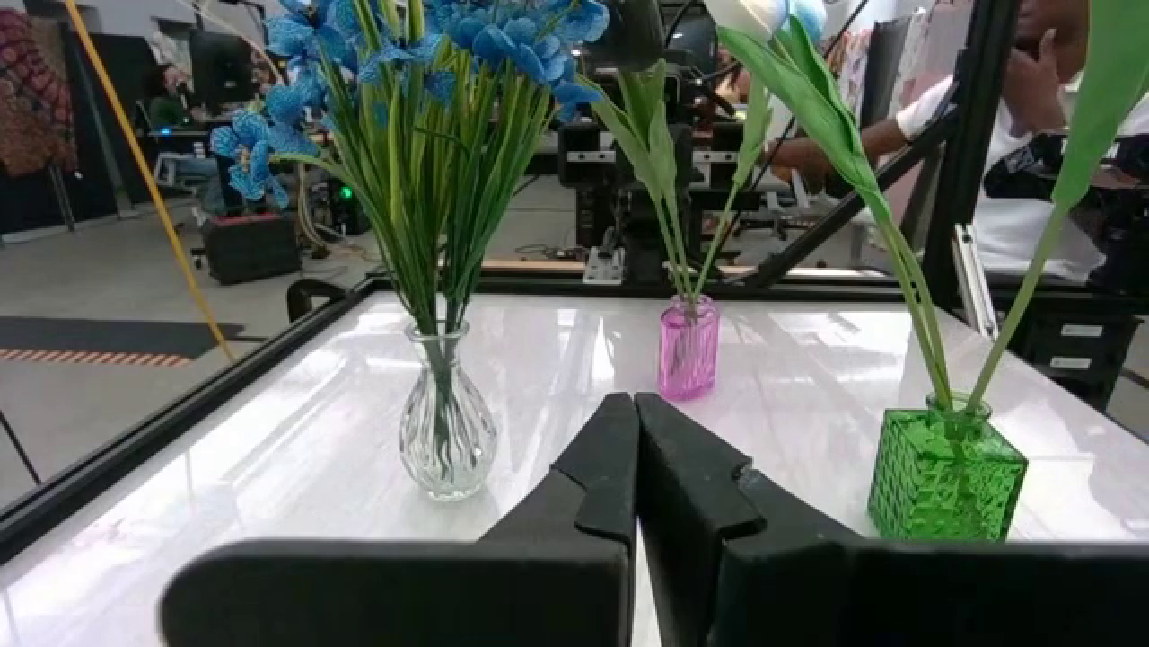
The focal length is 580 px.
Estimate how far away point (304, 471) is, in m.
0.409
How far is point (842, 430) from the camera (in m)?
0.458
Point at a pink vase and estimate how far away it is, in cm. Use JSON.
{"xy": [688, 344], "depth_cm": 48.9}
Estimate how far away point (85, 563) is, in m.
0.327
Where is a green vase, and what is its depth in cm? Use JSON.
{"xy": [952, 468], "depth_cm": 29.3}
